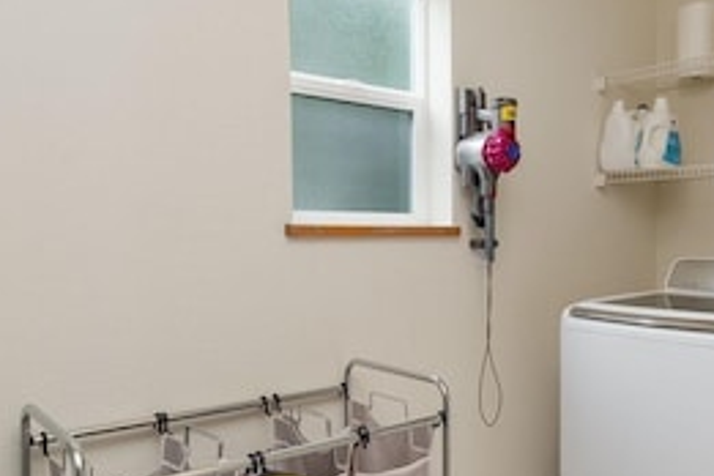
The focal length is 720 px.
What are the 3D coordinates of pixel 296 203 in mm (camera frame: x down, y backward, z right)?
(-102, -2216, -150)

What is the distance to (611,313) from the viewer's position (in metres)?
2.11

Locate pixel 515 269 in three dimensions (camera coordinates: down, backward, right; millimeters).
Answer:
(113, -2529, 593)

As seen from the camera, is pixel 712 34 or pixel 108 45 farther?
pixel 712 34

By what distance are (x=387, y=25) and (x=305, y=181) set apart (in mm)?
629

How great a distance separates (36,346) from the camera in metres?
1.75

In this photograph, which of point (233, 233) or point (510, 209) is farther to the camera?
point (510, 209)

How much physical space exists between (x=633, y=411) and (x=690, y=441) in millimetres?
202

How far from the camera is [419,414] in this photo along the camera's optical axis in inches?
92.4

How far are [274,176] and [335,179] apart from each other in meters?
0.30

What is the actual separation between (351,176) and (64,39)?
0.88 metres

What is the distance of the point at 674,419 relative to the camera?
73.8 inches

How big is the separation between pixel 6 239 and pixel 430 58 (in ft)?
4.51

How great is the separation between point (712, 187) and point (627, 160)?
16.0 inches

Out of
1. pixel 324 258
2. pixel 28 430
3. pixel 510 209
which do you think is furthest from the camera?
pixel 510 209

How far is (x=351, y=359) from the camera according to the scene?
217 centimetres

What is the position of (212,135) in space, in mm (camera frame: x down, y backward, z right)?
(-263, -1957, -342)

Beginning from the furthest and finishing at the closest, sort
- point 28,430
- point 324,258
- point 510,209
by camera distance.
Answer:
point 510,209 > point 324,258 > point 28,430

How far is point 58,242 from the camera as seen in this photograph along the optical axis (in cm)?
177

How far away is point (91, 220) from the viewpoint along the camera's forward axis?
1.81m

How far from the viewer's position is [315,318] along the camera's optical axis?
2.11 m

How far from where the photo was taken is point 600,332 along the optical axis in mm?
2106

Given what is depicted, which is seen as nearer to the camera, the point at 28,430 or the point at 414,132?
the point at 28,430
